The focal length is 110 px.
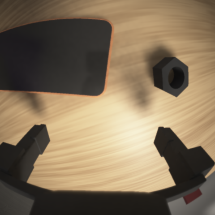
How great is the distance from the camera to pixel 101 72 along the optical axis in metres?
0.083

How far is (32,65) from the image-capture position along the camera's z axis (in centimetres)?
7.3

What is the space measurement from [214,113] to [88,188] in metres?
0.272

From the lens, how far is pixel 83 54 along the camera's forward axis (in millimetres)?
76

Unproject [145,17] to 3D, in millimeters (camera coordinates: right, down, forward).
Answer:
(37, -84, 72)

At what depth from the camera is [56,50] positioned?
7.2 centimetres

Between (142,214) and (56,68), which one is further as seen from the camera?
(56,68)

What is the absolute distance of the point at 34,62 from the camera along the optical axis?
73 mm

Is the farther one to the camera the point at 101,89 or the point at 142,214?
the point at 101,89

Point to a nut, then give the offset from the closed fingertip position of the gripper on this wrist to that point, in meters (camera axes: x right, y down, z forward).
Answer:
(178, 78), offset (0.075, -0.053, 0.001)

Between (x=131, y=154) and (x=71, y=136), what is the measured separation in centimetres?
8.1

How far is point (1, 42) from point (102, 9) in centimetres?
10.7

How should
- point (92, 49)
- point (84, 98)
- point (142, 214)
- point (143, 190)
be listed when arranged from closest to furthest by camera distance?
point (142, 214) → point (92, 49) → point (84, 98) → point (143, 190)

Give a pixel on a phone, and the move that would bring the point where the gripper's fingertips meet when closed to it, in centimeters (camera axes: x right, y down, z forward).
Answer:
(53, 57), offset (-3.9, -6.5, -1.4)

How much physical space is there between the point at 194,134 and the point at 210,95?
69 mm

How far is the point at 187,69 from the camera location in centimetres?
7.7

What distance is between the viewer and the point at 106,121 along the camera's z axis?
10.9cm

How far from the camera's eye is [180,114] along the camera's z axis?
0.380 ft

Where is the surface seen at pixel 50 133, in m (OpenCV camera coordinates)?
(-0.065, 0.030, 0.110)
